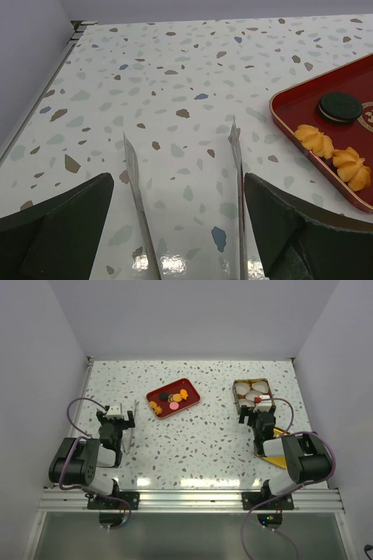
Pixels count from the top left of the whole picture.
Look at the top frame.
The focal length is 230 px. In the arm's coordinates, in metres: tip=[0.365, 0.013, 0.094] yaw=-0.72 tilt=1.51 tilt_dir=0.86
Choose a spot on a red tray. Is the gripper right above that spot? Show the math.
Red tray: pixel (285, 125)
Where the gripper would land: (188, 222)
Error right in the image ≈ 0.109 m
Error up in the image ≈ 0.094 m
Image right, in the arm's axes = (cos(yaw), sin(yaw)) = (cos(-0.72), sin(-0.72)) = (0.752, -0.659)
Image up, in the arm's axes = (-sin(yaw), cos(yaw)) = (0.659, 0.752)
Move = error right × image right + error up × image up = 0.109 × (0.752, -0.659) + 0.094 × (0.659, 0.752) = (0.144, -0.001) m
New position = tip + move = (0.365, 0.013) + (0.144, -0.001) = (0.509, 0.012) m
Length of the move = √(0.144² + (-0.001)²) = 0.144 m
Lined up (within 0.02 m)? 0.144 ≥ 0.02, so no
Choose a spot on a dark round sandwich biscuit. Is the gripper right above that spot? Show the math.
Dark round sandwich biscuit: pixel (339, 106)
Where the gripper would land: (188, 222)
Error right in the image ≈ 0.181 m
Error up in the image ≈ 0.123 m
Image right, in the arm's axes = (cos(yaw), sin(yaw)) = (cos(-0.72), sin(-0.72)) = (0.752, -0.659)
Image up, in the arm's axes = (-sin(yaw), cos(yaw)) = (0.659, 0.752)
Move = error right × image right + error up × image up = 0.181 × (0.752, -0.659) + 0.123 × (0.659, 0.752) = (0.217, -0.027) m
New position = tip + move = (0.365, 0.013) + (0.217, -0.027) = (0.582, -0.014) m
Length of the move = √(0.217² + (-0.027)²) = 0.219 m
Lined up (within 0.02 m)? 0.219 ≥ 0.02, so no
